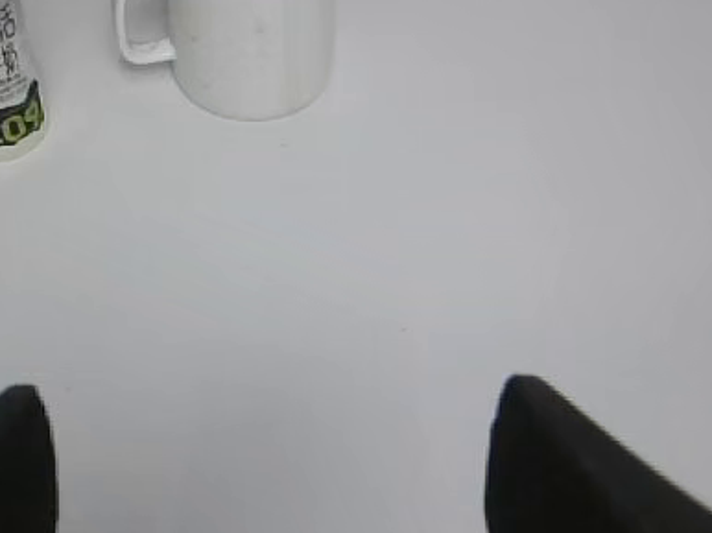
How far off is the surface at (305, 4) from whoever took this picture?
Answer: 0.442 meters
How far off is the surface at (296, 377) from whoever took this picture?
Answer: 0.386 meters
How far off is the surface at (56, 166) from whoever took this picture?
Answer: 0.446 meters
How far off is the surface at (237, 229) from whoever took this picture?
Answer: 0.432 meters
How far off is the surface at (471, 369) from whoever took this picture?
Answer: 0.396 meters
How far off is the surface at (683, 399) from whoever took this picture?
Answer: 0.398 meters
